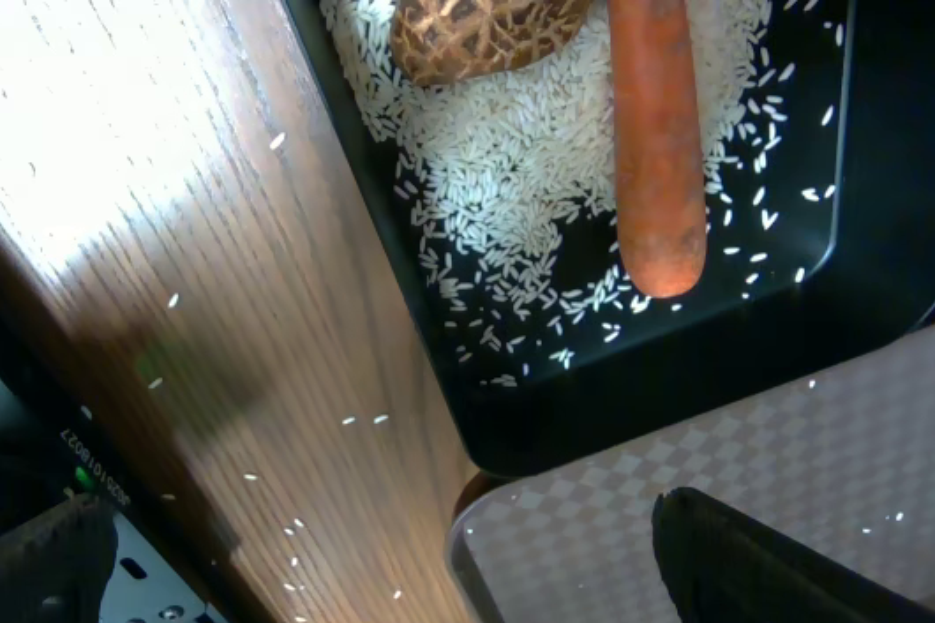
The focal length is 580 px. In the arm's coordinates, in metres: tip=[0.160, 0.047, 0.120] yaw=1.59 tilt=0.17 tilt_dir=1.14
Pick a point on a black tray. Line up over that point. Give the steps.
Black tray: at (701, 355)
Going straight down, the gripper lands at: (328, 228)
Error right in the picture ≈ 0.154 m
Error up in the picture ≈ -0.058 m
Picture right, in the arm's axes = (cos(yaw), sin(yaw)) = (cos(1.59), sin(1.59)) = (-0.019, 1.000)
Picture up, in the arm's axes = (-sin(yaw), cos(yaw)) = (-1.000, -0.019)
Move = error right × picture right + error up × picture up = 0.154 × (-0.019, 1.000) + (-0.058) × (-1.000, -0.019) = (0.055, 0.155) m
Goal = tip + move = (0.160, 0.047) + (0.055, 0.155) = (0.215, 0.202) m
Length of the move = √(0.055² + 0.155²) = 0.164 m
Lined up before moving (within 0.02 m)? 0.164 ≥ 0.02, so no
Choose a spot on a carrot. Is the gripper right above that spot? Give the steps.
Carrot: at (660, 212)
Going straight down, the gripper lands at: (328, 228)
Error right in the picture ≈ 0.107 m
Error up in the picture ≈ 0.013 m
Picture right, in the arm's axes = (cos(yaw), sin(yaw)) = (cos(1.59), sin(1.59)) = (-0.019, 1.000)
Picture up, in the arm's axes = (-sin(yaw), cos(yaw)) = (-1.000, -0.019)
Move = error right × picture right + error up × picture up = 0.107 × (-0.019, 1.000) + 0.013 × (-1.000, -0.019) = (-0.015, 0.107) m
Goal = tip + move = (0.160, 0.047) + (-0.015, 0.107) = (0.145, 0.154) m
Length of the move = √((-0.015)² + 0.107²) = 0.108 m
Lined up (within 0.02 m)? 0.108 ≥ 0.02, so no
